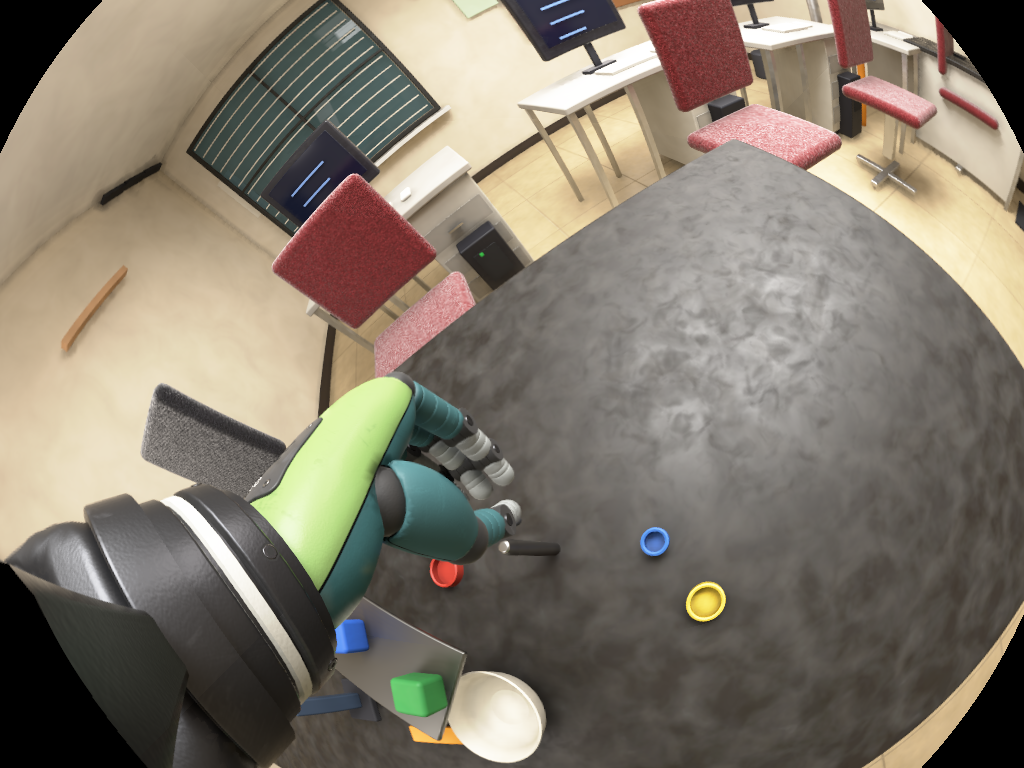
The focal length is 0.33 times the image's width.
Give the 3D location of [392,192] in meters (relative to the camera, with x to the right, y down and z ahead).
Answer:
(-0.676, -1.084, 1.622)

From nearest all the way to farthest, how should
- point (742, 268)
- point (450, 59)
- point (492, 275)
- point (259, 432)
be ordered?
point (742, 268), point (259, 432), point (492, 275), point (450, 59)

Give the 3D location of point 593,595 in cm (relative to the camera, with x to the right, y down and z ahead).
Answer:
(8.9, 23.2, 31.3)

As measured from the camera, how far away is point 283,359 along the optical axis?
2.28m

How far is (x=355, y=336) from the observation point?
168.7 centimetres

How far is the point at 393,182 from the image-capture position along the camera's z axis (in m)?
2.67

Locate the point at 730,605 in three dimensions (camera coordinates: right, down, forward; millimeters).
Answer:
(216, 219, 234)

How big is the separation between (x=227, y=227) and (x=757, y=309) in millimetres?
3856

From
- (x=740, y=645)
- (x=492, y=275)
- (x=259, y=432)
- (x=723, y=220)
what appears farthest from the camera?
(x=492, y=275)

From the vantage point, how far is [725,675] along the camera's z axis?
19.7 centimetres

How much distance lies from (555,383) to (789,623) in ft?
1.38

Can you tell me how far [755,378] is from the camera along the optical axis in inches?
12.56

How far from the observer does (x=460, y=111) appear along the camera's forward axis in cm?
233.9

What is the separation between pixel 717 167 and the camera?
0.47 metres

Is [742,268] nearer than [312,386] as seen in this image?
Yes

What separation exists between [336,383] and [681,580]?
282.2cm

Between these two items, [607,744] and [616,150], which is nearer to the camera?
[607,744]

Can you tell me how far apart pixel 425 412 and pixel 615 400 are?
31.0 cm

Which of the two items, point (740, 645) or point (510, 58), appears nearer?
point (740, 645)

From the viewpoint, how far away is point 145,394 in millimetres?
1068

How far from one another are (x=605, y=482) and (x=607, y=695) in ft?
0.84

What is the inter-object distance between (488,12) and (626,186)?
2.17m

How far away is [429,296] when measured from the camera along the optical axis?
1219 mm
